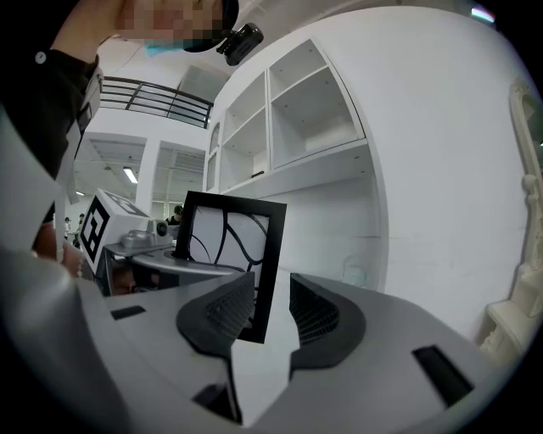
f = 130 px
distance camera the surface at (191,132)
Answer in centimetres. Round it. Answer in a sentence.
The camera is separated from the surface at (191,132) by 171 centimetres.
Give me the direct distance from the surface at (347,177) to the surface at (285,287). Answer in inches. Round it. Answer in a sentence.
Going straight from the surface at (347,177) to the surface at (285,287) covers 24 inches.
